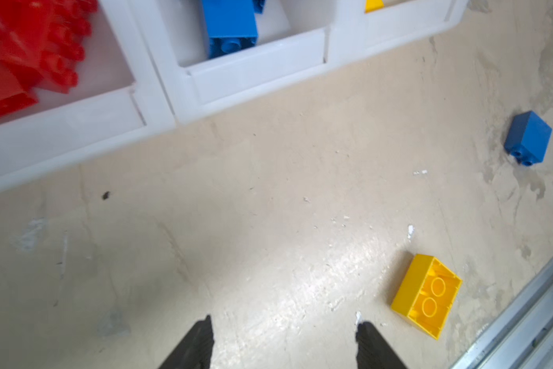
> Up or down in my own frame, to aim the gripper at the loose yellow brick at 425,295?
Down.
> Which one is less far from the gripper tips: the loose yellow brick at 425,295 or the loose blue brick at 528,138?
The loose yellow brick.
